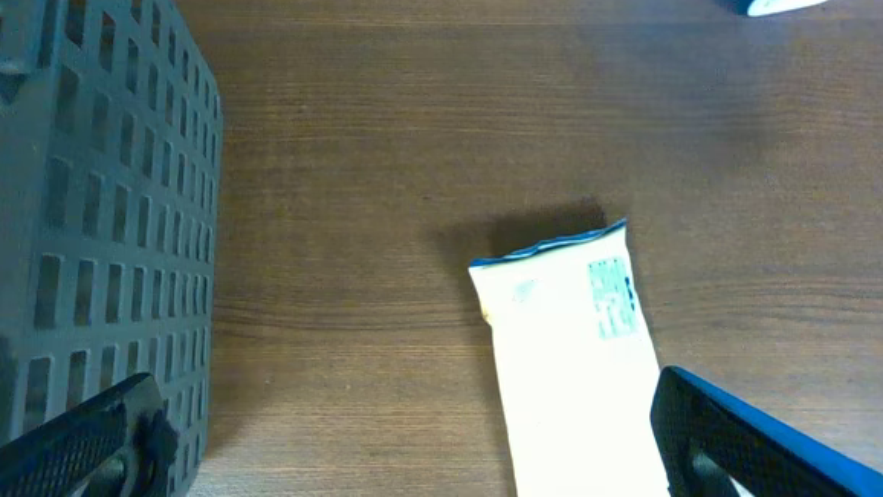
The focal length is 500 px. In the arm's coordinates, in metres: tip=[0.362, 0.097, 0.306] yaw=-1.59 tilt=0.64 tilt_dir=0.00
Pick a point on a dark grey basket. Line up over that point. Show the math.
Dark grey basket: pixel (89, 314)
Going straight down, the gripper lands at: (416, 335)
Gap right in the image ~ -0.140 m
Gap up in the image ~ 0.014 m
Image right, in the arm's axes = (cos(yaw), sin(yaw)) = (cos(-1.59), sin(-1.59)) = (-0.019, -1.000)
Image up, in the arm's axes = (-sin(yaw), cos(yaw)) = (1.000, -0.019)
Move = gap right * image right + gap up * image up = -0.140 * (-0.019, -1.000) + 0.014 * (1.000, -0.019) = (0.017, 0.140) m
Goal = tip + move = (0.362, 0.097) + (0.017, 0.140) = (0.379, 0.237) m
Length of the move = sqrt(0.017**2 + 0.140**2) = 0.141 m
Lined up to begin with (within 0.02 m)? 0.141 >= 0.02, so no
